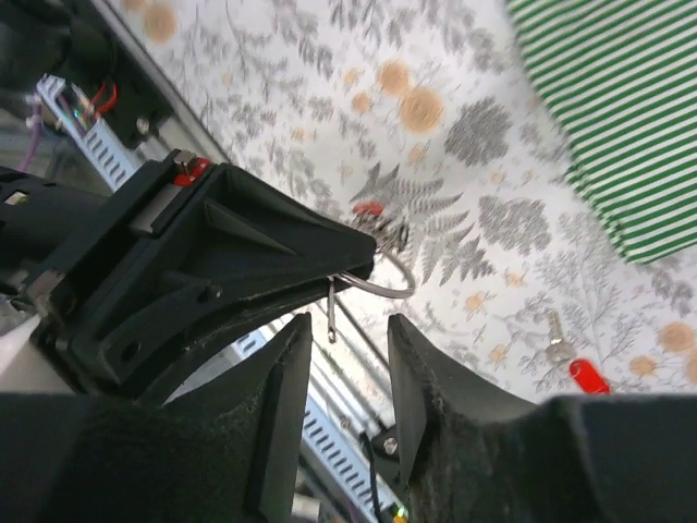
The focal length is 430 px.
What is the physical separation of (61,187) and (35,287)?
70 mm

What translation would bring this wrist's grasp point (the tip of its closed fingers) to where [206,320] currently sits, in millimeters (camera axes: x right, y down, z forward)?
(-59, 4, 26)

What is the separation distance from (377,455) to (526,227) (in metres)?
0.29

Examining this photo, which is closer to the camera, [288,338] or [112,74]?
[288,338]

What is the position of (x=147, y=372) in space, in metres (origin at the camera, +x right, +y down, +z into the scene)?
(-0.078, 0.040, 0.162)

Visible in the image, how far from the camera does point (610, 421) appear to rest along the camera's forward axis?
0.107ft

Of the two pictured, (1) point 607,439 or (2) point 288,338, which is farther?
(2) point 288,338

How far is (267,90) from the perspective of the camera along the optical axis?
432mm

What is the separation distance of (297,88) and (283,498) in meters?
0.40

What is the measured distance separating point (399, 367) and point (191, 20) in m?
0.46

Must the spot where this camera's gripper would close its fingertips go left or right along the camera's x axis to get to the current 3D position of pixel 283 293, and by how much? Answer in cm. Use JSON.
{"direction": "left", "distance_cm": 3.0}

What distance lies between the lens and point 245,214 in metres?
0.20

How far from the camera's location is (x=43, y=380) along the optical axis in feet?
0.45

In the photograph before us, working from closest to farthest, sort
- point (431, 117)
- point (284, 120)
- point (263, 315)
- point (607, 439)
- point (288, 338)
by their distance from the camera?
point (607, 439)
point (288, 338)
point (263, 315)
point (431, 117)
point (284, 120)

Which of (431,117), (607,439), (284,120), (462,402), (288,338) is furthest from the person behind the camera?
(284,120)

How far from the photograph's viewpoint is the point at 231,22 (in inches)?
16.86

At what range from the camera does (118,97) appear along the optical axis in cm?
45.5

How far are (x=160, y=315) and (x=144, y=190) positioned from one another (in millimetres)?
55

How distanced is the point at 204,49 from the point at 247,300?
1.206ft

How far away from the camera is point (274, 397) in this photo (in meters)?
0.09

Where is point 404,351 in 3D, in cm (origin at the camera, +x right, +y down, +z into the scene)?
(1.3, 2.2, 11.0)

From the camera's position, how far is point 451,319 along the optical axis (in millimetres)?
430

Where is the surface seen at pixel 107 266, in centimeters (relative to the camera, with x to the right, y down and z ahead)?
(-8.9, 0.0, 15.5)

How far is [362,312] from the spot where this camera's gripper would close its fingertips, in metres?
0.30

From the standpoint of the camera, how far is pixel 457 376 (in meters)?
0.09

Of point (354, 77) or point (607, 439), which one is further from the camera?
point (354, 77)

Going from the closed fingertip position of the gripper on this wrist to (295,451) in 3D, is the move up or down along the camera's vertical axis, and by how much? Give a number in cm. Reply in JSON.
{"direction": "down", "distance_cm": 3.2}
